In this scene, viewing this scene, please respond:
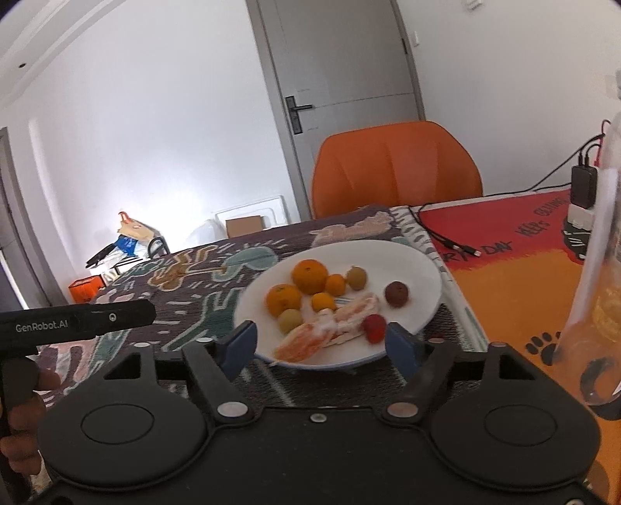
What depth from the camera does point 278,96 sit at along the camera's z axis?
151.6cm

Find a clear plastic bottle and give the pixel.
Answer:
[601,272]

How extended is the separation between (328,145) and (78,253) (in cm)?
253.2

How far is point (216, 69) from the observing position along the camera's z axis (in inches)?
56.35

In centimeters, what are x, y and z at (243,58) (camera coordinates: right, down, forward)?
(-45.4, -118.9, 140.9)

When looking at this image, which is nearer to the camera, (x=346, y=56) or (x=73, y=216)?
(x=346, y=56)

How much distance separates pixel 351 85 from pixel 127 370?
5.830ft

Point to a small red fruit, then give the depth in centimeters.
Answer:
(374, 328), 24.3 centimeters

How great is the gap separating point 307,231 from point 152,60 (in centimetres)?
185.7

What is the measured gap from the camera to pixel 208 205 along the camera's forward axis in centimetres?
181.7

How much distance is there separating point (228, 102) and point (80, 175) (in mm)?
1397

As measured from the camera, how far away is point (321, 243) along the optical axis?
461 millimetres

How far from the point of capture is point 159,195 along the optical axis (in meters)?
1.783

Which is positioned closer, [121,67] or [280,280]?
[280,280]

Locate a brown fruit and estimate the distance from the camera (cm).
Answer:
(396, 294), 27.7 cm

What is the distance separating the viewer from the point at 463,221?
45.0 cm

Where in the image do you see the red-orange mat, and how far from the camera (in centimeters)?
(520, 264), 31.0 centimeters

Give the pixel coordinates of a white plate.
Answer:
(421, 264)

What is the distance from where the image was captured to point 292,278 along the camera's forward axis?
1.106ft

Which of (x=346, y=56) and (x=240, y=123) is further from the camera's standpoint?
(x=240, y=123)

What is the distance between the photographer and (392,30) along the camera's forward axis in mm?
1314

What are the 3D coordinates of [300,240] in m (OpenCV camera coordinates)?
(-0.030, -0.028, 0.499)
